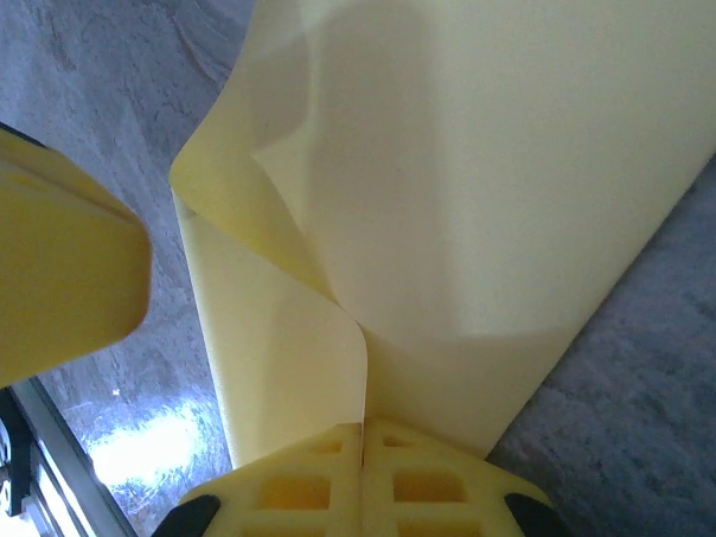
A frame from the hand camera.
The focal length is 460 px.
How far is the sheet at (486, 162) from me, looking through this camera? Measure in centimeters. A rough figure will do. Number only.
7
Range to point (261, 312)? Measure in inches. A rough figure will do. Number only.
4
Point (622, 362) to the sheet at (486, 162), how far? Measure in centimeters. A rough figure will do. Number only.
4
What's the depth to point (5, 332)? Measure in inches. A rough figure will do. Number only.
2
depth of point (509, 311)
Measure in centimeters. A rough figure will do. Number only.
7
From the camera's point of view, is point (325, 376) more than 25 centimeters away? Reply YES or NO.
NO.
